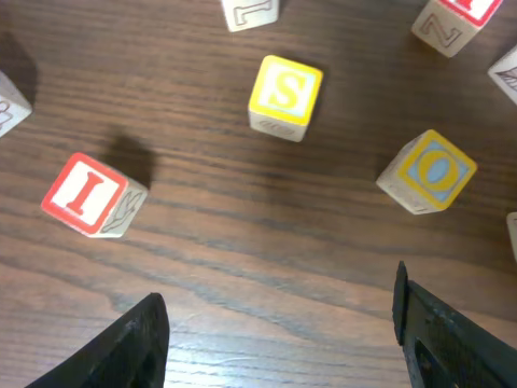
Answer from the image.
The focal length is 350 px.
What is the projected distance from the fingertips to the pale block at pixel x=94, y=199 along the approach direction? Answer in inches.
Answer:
2.8in.
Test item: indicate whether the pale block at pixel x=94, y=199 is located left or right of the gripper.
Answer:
Left.
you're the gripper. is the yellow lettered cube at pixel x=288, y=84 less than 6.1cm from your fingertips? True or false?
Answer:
False.
